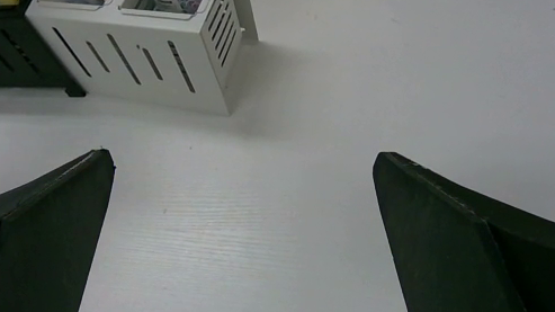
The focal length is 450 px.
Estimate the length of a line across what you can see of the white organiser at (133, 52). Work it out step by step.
True size: about 22.7 cm
Edges: (37, 30), (255, 33)
Size in pixels = sqrt((255 - 37)^2 + (33 - 30)^2) = 218 px
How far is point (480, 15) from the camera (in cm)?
47.9
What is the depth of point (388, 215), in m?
0.134
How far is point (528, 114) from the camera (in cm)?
40.3
